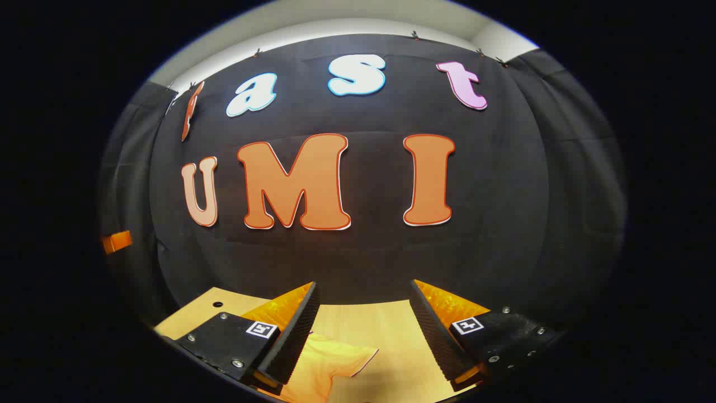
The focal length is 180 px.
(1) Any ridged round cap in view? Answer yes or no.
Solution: no
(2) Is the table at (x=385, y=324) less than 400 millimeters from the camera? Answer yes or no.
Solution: no
